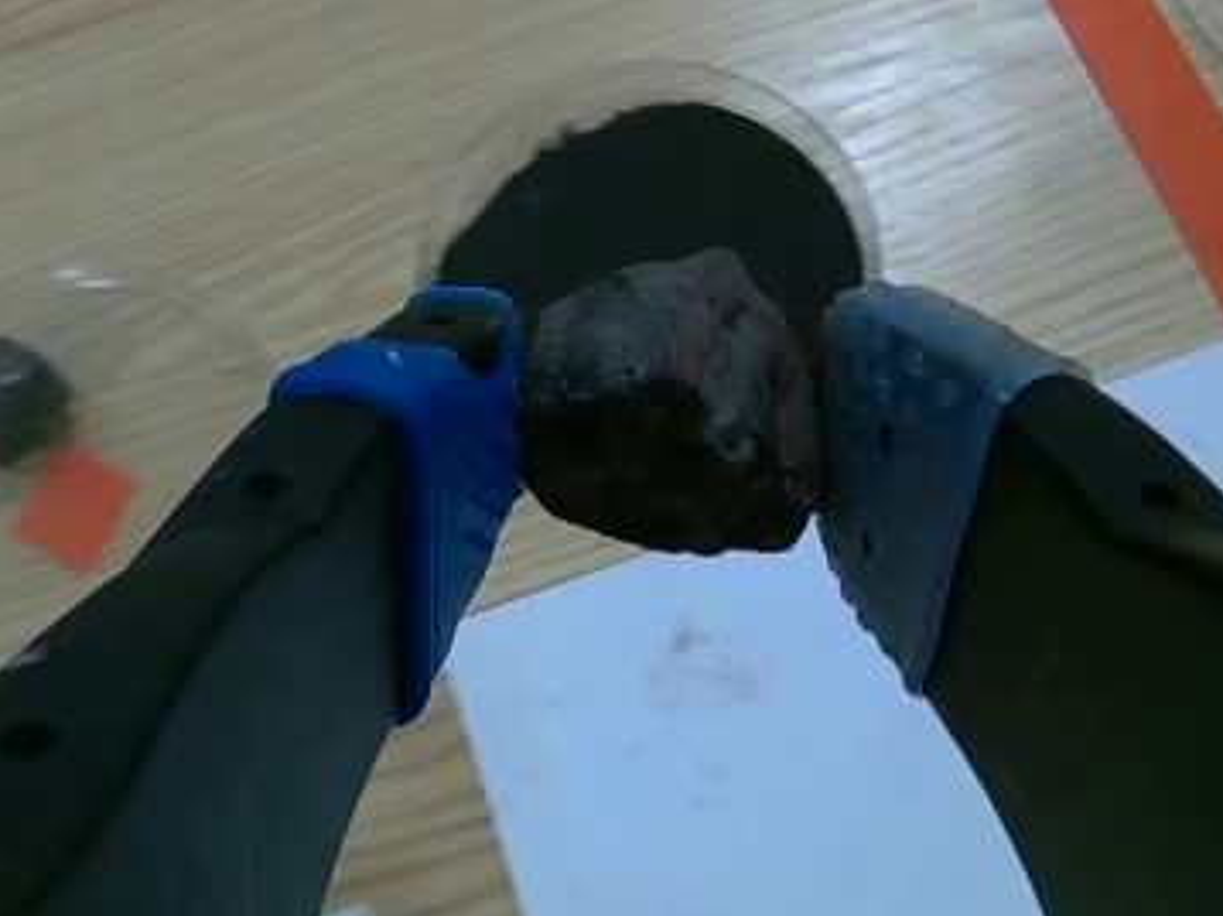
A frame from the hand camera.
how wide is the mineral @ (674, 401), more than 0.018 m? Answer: yes
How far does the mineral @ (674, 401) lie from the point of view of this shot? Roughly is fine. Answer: 13 cm
